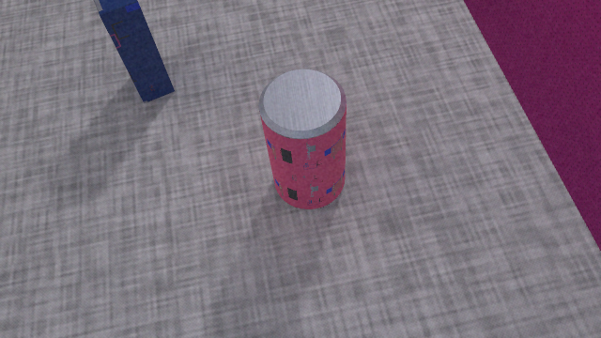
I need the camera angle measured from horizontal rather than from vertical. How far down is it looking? 59°.
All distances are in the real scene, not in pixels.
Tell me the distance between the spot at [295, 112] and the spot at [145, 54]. 20.1 centimeters.
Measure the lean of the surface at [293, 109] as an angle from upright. 90°.
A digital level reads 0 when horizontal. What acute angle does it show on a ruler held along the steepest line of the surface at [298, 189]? 90°.
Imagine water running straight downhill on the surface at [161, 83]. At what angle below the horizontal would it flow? 90°.
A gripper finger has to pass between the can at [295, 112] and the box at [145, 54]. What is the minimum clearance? 15.0 centimeters.
